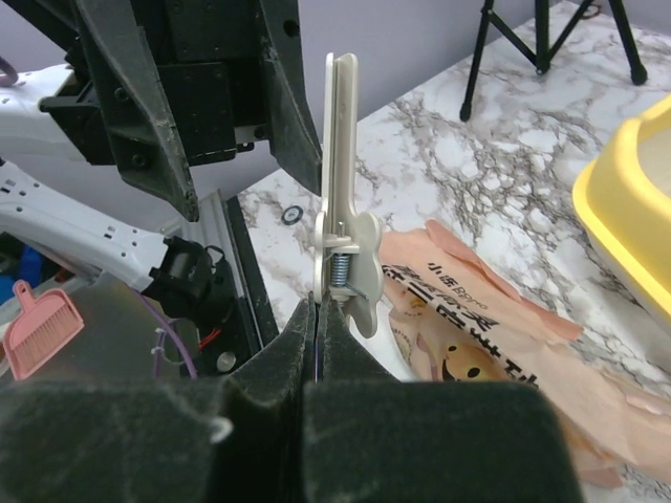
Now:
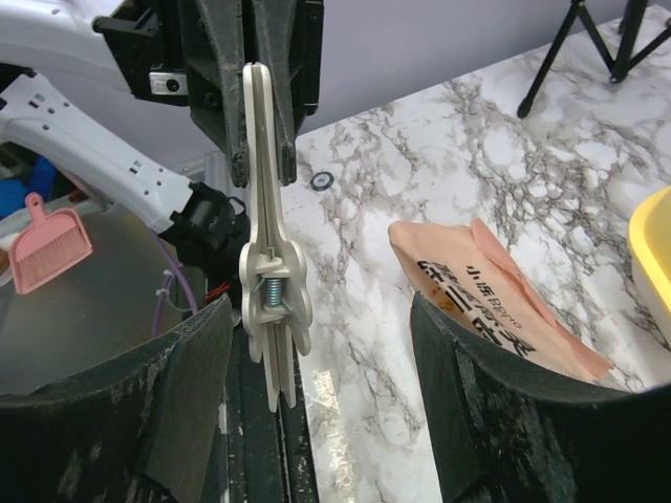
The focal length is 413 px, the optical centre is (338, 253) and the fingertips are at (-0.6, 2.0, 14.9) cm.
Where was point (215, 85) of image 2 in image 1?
[146, 143]
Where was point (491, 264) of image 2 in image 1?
[451, 257]
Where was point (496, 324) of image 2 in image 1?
[458, 307]
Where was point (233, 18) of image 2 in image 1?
[153, 83]
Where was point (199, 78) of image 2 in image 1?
[126, 141]
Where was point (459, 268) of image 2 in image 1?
[421, 267]
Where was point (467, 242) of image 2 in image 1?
[425, 242]
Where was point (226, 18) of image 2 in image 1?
[148, 84]
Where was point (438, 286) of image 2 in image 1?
[402, 285]
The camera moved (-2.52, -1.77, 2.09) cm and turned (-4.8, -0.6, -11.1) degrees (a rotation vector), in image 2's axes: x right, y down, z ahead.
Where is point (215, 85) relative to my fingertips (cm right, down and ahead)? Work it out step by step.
Match in image 1: (146, 143)
Lens distortion: small
Without the rotation = (146, 143) rotated by (4.8, 0.6, 11.1) degrees = (174, 70)
Disparity in x = 174 - 215 = -41 px
Pixels from centre = 174 - 338 = -164 px
Depth = (focal length · move right - pixels from centre · move ahead) / disparity = (413 · (-2.52) - (-164) · 2.09) / (-41) = (-1040.76 - (-342.76)) / (-41) = -698 / (-41) = 17.0 cm
Right of the camera = (x - centre x) · depth / focal length = (215 - 338) · 17.0 / 413 = -5.1 cm
Down from the camera = (y - centre y) · depth / focal length = (85 - 253) · 17.0 / 413 = -6.9 cm
Offset = (right, down, depth) - fingertips = (-5.1, -6.9, 17.0) - (-0.6, 2.0, 14.9) = (-4.5, -8.9, 2.1) cm
Between the fingers? no
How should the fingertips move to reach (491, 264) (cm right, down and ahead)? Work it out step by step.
Match in image 1: (451, 257)
Lens distortion: small
Without the rotation = (451, 257) rotated by (4.8, 0.6, 11.1) degrees = (456, 245)
Disparity in x = 456 - 491 = -35 px
Pixels from centre = 456 - 338 = 118 px
Depth = (focal length · move right - pixels from centre · move ahead) / disparity = (413 · (-2.52) - 118 · 2.09) / (-35) = (-1040.76 - 246.62) / (-35) = -1287.38 / (-35) = 36.8 cm
Right of the camera = (x - centre x) · depth / focal length = (491 - 338) · 36.8 / 413 = 13.6 cm
Down from the camera = (y - centre y) · depth / focal length = (264 - 253) · 36.8 / 413 = 1.0 cm
Offset = (right, down, depth) - fingertips = (13.6, 1.0, 36.8) - (-0.6, 2.0, 14.9) = (14.2, -1.0, 21.9) cm
Between the fingers? no
